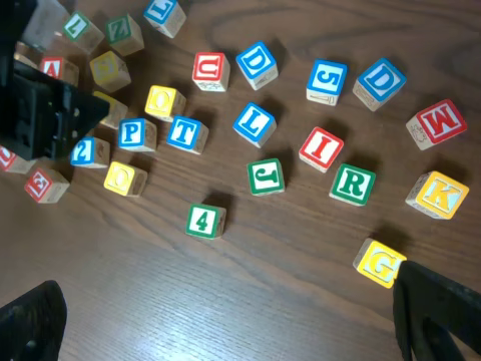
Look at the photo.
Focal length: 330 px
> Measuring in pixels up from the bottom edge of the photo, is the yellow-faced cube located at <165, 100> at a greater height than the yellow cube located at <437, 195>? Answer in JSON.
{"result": "yes"}
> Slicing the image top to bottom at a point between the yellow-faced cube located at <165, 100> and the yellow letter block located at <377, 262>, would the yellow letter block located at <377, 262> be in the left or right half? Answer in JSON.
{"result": "right"}
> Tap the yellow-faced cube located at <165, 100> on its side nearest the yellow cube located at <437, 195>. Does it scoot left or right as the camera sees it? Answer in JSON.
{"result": "left"}
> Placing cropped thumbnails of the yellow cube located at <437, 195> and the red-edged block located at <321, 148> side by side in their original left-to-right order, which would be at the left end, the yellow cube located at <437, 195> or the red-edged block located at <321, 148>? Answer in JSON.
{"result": "the red-edged block"}
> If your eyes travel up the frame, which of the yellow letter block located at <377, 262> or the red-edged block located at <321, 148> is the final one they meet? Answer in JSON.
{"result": "the red-edged block"}
